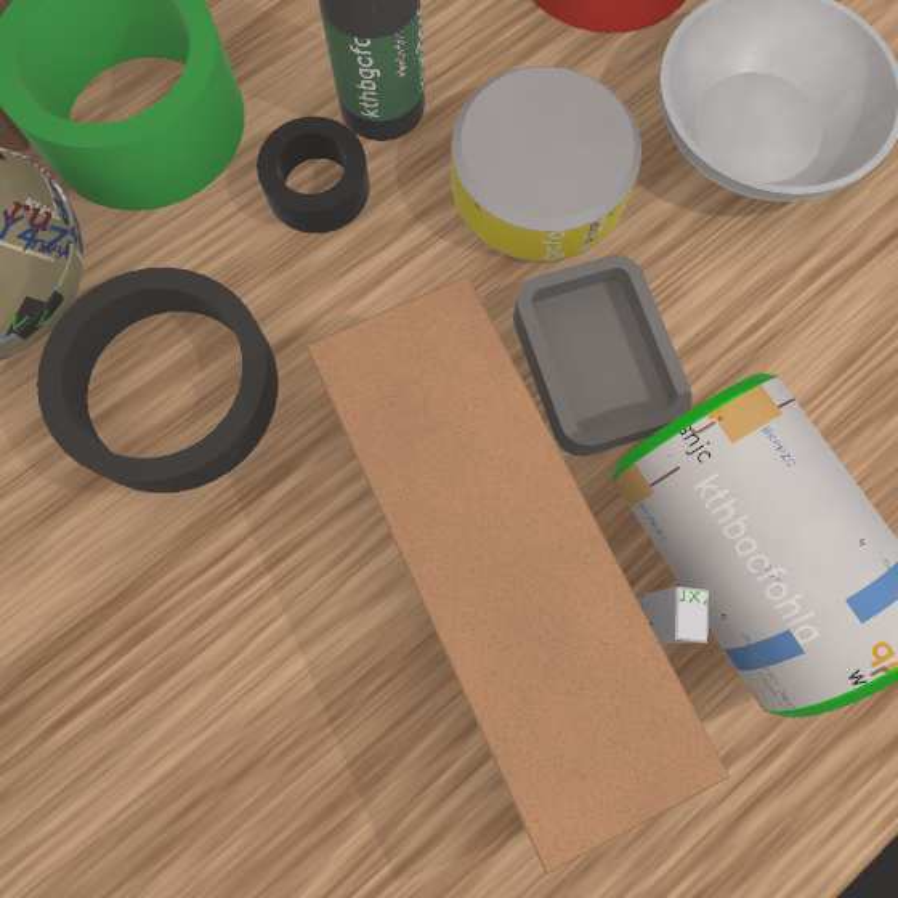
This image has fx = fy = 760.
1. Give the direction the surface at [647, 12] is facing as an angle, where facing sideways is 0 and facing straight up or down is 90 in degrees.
0 deg
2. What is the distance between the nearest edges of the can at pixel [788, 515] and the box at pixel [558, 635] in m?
0.020 metres
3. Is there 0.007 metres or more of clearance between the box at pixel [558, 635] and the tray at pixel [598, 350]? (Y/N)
Y
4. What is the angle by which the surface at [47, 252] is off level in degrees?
0 deg
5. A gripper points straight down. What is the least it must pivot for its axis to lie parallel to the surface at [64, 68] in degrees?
0 deg
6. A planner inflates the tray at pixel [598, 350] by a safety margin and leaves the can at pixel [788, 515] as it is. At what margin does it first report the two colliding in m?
0.004 metres
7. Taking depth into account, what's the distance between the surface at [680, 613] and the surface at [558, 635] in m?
0.043 metres
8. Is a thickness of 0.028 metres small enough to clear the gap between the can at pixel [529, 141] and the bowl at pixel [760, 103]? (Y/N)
N
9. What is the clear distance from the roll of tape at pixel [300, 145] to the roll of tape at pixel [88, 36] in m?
0.020 metres
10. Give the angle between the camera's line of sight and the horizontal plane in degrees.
76 deg
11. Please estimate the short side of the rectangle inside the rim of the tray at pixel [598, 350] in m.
0.046 metres
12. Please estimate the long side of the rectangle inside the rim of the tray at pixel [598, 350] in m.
0.068 metres
